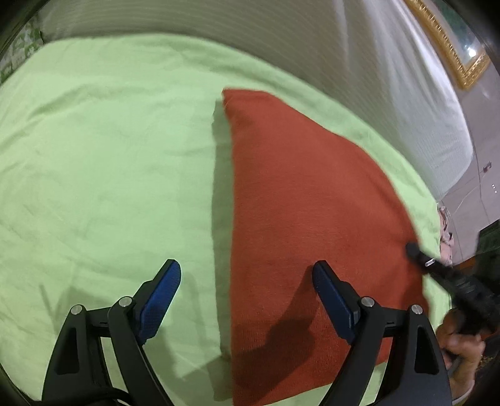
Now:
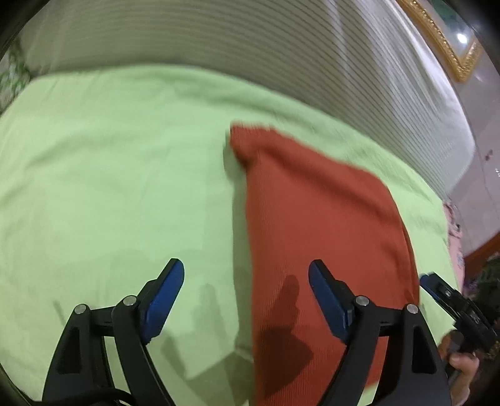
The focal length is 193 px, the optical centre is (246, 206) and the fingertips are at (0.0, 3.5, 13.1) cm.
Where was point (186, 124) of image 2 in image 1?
[190, 84]
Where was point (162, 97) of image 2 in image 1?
[170, 61]
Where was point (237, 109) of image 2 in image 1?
[240, 77]
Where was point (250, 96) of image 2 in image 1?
[253, 68]
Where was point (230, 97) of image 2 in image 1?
[234, 67]
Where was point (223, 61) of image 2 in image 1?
[231, 36]
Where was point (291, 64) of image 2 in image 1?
[294, 45]
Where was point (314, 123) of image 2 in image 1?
[313, 100]
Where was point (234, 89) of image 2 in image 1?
[238, 60]
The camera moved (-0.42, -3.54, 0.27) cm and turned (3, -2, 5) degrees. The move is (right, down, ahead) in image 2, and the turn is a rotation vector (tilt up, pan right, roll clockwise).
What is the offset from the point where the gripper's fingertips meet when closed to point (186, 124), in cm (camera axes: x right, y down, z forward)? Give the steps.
Match in image 1: (190, 84)
Lens distortion: too large to triangulate
Depth by eye ≈ 19.2 cm
Right of the camera ≈ -6.7 cm
Down from the camera ≈ -9.1 cm
From the fingertips = (right, down, depth) - fingertips = (-6.7, -9.1, 19.2) - (0.0, 3.5, 13.1) = (-6.7, -12.6, 6.1) cm
Is that point where the fingertips would close? no
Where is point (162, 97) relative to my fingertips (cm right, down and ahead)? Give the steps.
Match in image 1: (170, 61)
Lens distortion: too large to triangulate
Depth by eye ≈ 18.0 cm
Right of the camera ≈ -9.7 cm
Down from the camera ≈ -12.5 cm
From the fingertips = (right, down, depth) - fingertips = (-9.7, -12.5, 18.0) - (0.0, 3.5, 13.1) = (-9.7, -16.0, 4.9) cm
Is that point where the fingertips would close? no
